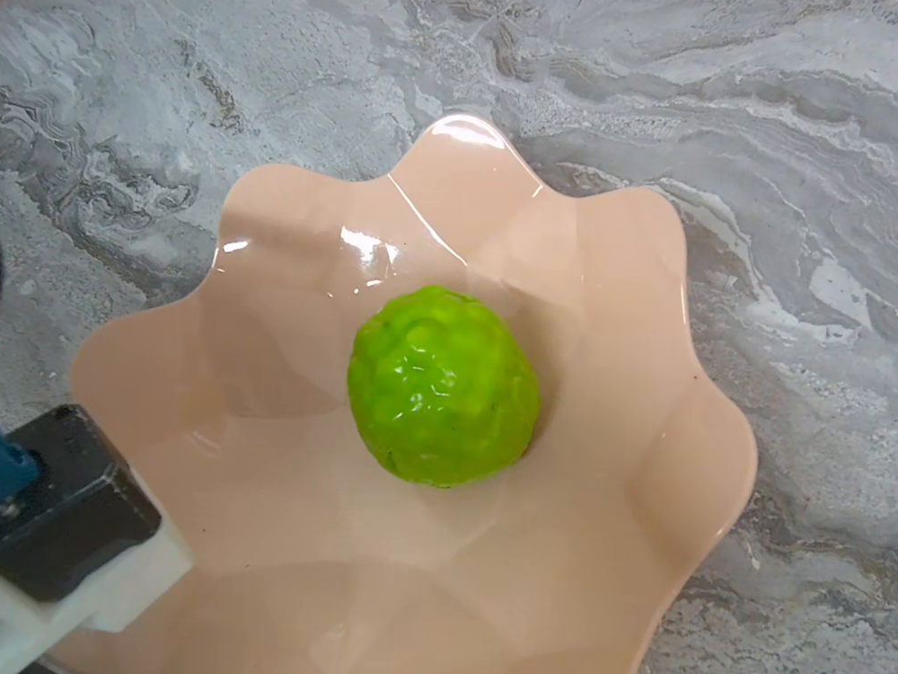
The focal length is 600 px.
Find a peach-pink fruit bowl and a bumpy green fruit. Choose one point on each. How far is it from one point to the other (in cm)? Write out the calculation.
Peach-pink fruit bowl: pixel (450, 669), depth ≈ 20.9 cm
Bumpy green fruit: pixel (445, 385), depth ≈ 21.1 cm
Offset in the image plane ≈ 9.3 cm
Depth offset = 21.1 - 20.9 = 0.2 cm
Total distance = sqrt(offset in the image plane^2 + depth offset^2) = sqrt(9.3^2 + 0.2^2) = 9.3 cm
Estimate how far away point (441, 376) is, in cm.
21.1
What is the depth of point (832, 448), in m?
0.24
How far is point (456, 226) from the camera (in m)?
0.27
